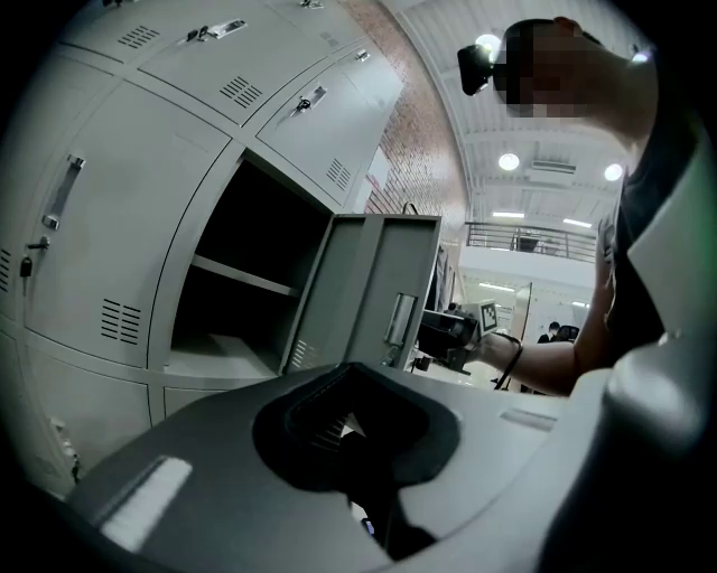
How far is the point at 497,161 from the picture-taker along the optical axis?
2936 millimetres

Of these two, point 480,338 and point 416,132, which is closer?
point 480,338

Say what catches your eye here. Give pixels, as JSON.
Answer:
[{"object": "door", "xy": [369, 292]}]

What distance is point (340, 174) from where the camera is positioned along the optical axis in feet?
1.280

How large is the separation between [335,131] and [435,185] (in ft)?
7.943

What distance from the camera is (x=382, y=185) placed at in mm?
1223

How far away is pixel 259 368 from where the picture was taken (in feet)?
1.167

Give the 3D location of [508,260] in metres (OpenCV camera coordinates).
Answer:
(3.576, -0.617, 3.263)

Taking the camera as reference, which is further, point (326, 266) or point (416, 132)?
point (416, 132)

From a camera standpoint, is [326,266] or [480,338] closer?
[480,338]

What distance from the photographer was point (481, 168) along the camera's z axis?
3.421 m

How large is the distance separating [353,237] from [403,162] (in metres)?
1.610

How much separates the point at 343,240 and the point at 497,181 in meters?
5.649

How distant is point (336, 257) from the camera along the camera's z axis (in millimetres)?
378

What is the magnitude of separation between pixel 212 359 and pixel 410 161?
2.131m

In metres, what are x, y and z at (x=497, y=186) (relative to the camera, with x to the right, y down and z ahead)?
(3.800, -2.730, 3.447)

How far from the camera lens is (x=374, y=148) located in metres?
0.472

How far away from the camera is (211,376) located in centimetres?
24.7
